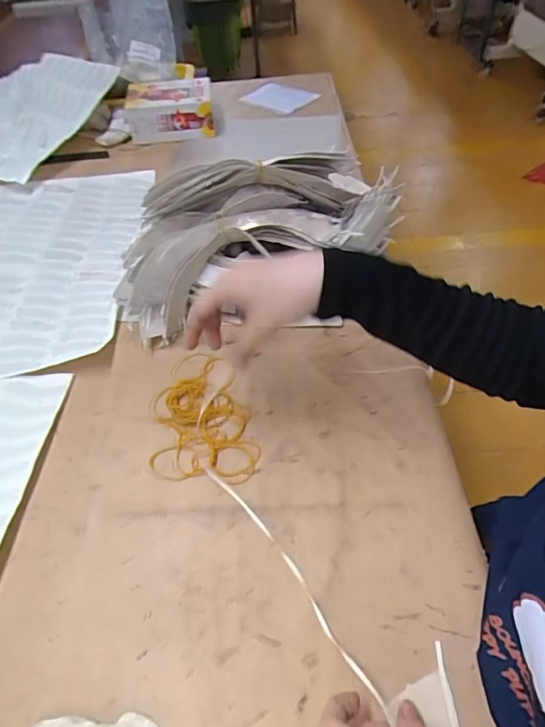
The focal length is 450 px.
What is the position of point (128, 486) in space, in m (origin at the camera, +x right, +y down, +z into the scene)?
(-0.132, 0.112, 0.408)

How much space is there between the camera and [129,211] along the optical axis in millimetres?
698

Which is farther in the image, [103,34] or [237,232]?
[103,34]

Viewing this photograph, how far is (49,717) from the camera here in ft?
0.999

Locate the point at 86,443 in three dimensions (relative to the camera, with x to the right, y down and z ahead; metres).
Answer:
(-0.183, 0.078, 0.440)

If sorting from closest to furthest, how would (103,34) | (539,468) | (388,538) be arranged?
(388,538) < (103,34) < (539,468)

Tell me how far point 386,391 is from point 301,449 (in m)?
0.110

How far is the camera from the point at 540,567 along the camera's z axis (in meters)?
0.270

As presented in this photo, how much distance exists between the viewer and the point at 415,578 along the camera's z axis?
1.139ft

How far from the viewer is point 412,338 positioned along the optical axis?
0.369m

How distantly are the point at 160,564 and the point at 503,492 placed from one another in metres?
1.133

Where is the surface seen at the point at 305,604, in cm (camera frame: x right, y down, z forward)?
(2.5, 18.5, 34.2)

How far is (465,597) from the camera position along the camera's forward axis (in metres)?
0.339

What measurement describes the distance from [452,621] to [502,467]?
3.338ft

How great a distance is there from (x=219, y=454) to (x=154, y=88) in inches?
29.80

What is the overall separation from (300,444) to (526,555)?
0.203 m

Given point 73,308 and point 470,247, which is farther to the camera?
point 470,247

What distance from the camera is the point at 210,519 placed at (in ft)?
1.262

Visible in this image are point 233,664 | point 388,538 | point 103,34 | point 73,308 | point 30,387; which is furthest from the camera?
point 103,34

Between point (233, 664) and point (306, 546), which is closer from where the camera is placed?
point (233, 664)

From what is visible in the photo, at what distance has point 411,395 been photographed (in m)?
0.455

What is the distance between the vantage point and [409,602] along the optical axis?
339 millimetres

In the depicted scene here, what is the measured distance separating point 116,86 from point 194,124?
0.203 metres
